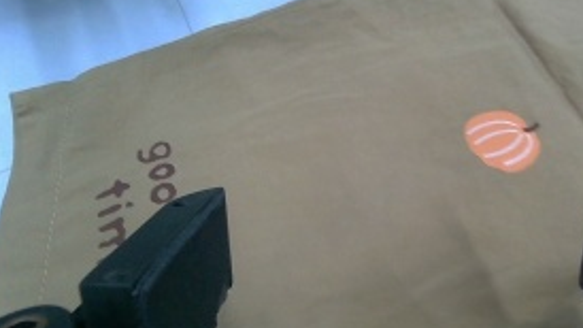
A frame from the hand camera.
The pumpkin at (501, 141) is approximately 1 inch in width.
